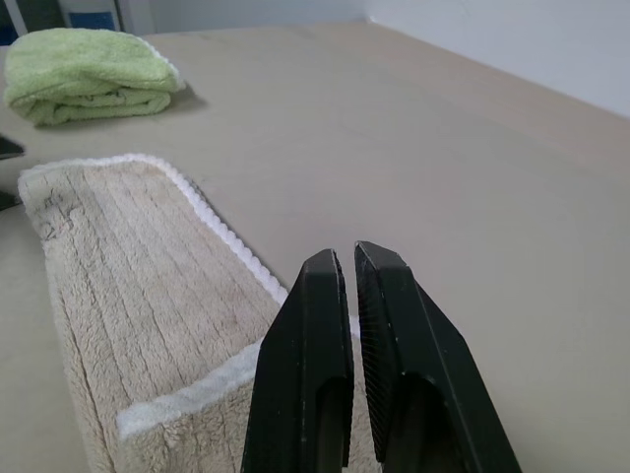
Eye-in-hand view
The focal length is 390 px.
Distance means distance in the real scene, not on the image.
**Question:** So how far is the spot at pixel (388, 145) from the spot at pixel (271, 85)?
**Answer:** Around 8.0 inches

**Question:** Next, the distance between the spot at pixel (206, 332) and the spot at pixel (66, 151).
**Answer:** Around 9.9 inches

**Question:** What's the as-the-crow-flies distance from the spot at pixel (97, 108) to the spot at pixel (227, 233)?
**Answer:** Around 9.2 inches

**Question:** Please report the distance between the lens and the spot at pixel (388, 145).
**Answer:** Around 15.3 inches

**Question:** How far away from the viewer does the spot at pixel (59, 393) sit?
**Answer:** Around 6.9 inches

